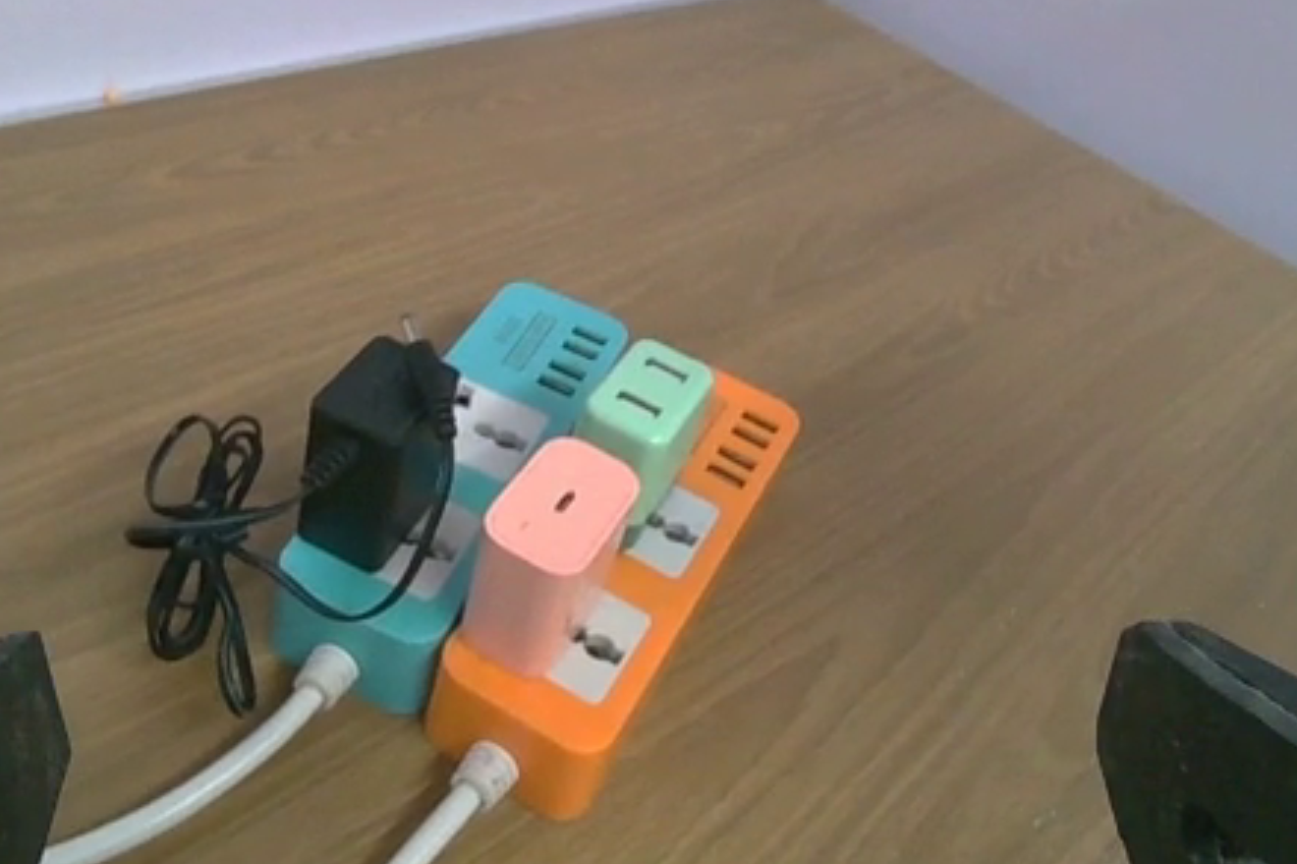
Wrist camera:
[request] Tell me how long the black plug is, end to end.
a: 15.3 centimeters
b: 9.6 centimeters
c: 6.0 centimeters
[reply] c
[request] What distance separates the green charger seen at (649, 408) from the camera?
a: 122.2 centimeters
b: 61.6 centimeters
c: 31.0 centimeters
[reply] c
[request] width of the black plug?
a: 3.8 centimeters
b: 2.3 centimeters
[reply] a
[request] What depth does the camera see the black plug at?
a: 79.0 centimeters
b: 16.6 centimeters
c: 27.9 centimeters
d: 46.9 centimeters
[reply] c
